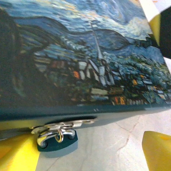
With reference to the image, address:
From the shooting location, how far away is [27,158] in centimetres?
7.6

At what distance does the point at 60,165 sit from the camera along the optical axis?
0.109 meters

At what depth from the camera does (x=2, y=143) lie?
0.243 feet

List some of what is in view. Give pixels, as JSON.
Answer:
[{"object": "box", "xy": [85, 53]}, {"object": "silver hasp", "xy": [65, 124]}, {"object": "padlock", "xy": [56, 141]}]

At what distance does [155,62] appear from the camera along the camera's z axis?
0.096 metres

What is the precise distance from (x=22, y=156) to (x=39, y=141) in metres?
0.011

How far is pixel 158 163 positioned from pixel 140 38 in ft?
0.260

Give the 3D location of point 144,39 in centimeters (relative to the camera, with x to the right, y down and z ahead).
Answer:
(4.3, -3.4, 10.0)

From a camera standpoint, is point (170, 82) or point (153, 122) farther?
point (153, 122)

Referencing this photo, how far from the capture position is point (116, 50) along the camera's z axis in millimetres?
78

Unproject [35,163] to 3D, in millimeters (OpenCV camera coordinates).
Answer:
(-31, 48, 88)

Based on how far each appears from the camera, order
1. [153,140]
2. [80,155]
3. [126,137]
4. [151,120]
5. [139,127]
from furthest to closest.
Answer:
1. [151,120]
2. [139,127]
3. [126,137]
4. [80,155]
5. [153,140]

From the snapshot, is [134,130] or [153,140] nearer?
[153,140]

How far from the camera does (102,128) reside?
0.147 metres

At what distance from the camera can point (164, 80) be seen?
0.094 meters

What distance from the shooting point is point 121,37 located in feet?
0.278

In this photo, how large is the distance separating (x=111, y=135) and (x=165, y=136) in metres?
0.076

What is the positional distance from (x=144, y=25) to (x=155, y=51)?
2.3 cm
